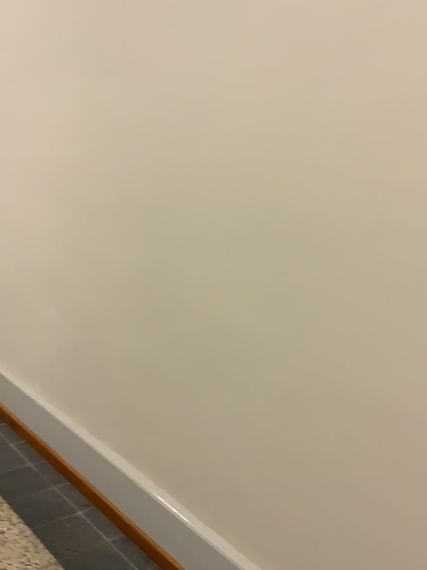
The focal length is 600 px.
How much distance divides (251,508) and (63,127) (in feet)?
5.39

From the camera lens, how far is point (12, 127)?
111 inches

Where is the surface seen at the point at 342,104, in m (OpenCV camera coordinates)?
(0.31, -0.44, 1.46)

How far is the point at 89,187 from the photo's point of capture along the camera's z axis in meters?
2.35

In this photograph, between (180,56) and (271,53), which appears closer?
(271,53)

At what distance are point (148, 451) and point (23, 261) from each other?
46.3 inches

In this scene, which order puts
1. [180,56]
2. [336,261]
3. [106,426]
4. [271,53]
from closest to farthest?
[336,261] → [271,53] → [180,56] → [106,426]

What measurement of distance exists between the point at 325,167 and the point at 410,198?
26 cm

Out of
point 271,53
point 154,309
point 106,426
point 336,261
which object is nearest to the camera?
point 336,261

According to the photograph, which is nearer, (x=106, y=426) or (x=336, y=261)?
(x=336, y=261)

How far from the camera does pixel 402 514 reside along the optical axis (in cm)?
141

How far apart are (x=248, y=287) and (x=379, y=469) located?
1.99ft

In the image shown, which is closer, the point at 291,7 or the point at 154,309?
the point at 291,7

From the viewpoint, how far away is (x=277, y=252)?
1.65 m

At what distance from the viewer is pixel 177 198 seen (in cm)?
195

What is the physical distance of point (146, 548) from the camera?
2.10m

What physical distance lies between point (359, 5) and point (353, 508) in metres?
1.22

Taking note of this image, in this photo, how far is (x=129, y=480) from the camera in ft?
7.23

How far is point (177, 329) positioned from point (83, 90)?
40.6 inches

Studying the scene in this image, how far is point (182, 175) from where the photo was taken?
192cm

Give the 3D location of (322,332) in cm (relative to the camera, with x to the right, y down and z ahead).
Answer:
(28, 12, 155)

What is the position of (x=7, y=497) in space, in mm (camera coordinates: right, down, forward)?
(-787, 809, 2301)

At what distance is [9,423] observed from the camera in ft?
9.39
